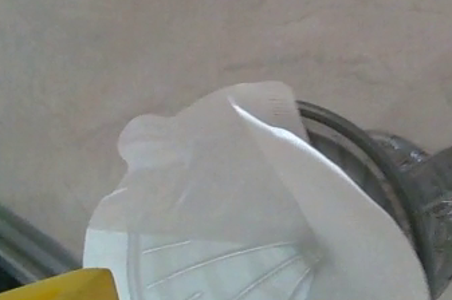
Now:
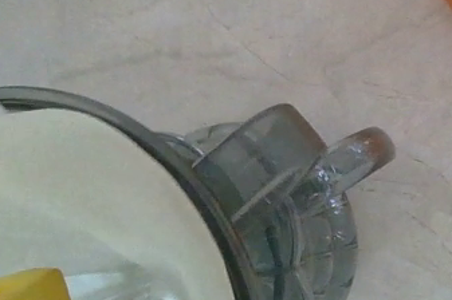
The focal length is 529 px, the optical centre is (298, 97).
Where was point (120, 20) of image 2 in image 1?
[277, 28]
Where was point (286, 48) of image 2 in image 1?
[411, 62]
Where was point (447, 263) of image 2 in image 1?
out of view
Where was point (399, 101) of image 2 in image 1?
out of view
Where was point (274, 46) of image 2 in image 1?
[401, 59]
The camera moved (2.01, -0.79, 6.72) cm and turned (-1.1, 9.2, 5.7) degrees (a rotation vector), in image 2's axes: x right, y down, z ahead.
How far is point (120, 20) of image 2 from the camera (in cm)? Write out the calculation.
Same point in image 1: (277, 28)
Lens distortion: small
Corrected for the turn = (277, 28) rotated by (1.1, -9.2, -5.7) degrees = (183, 23)
Parallax in x = 183 - 120 = 63 px
Pixels from centre = 183 - 298 = -115 px
Depth = (focal length * move right - pixels from centre * move ahead) / parallax = (529 * 2.01 - (-115) * 6.72) / 63 = (1063.29 - (-772.8)) / 63 = 1836.09 / 63 = 29.1 cm
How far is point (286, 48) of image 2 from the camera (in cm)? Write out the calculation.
Same point in image 1: (411, 62)
Lens distortion: small
Corrected for the turn = (411, 62) rotated by (1.1, -9.2, -5.7) degrees = (320, 46)
Parallax in x = 320 - 286 = 34 px
Pixels from centre = 320 - 298 = 22 px
Depth = (focal length * move right - pixels from centre * move ahead) / parallax = (529 * 2.01 - 22 * 6.72) / 34 = (1063.29 - 147.84) / 34 = 915.45 / 34 = 26.9 cm
